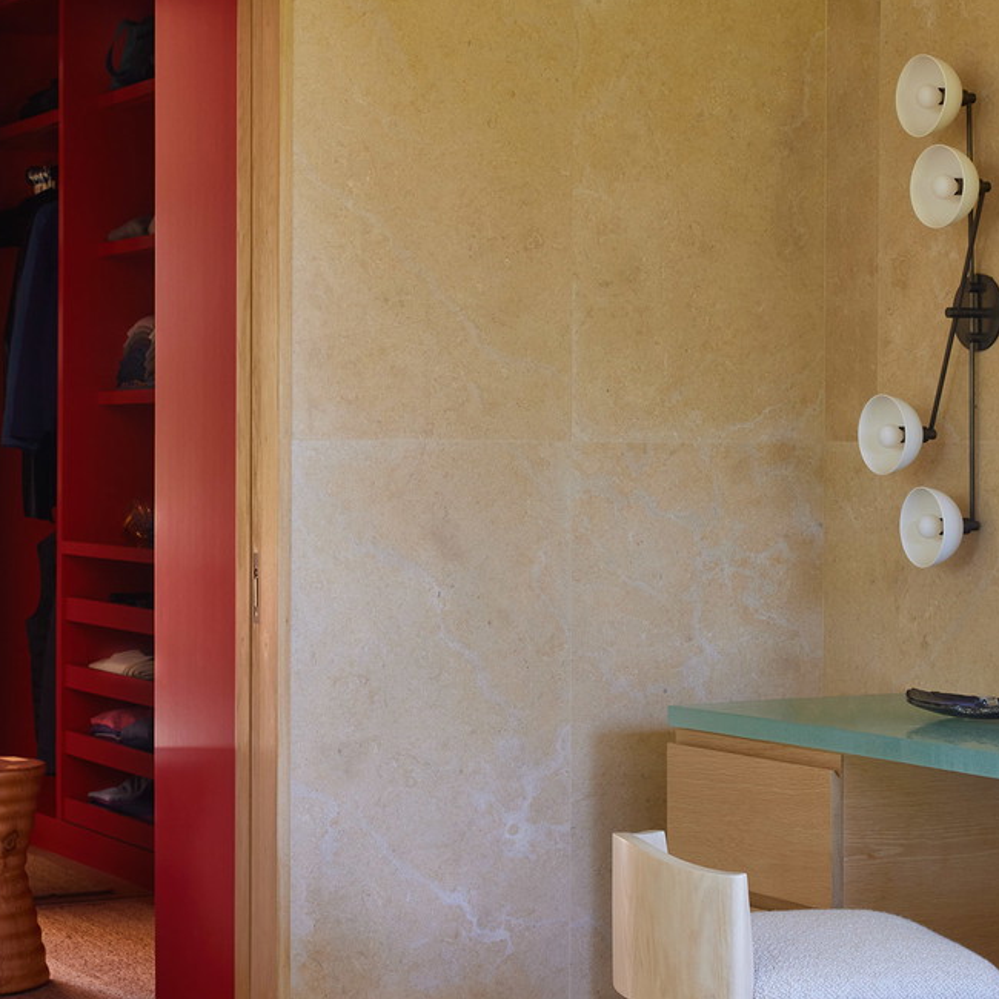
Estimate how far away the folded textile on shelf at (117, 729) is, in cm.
559.4
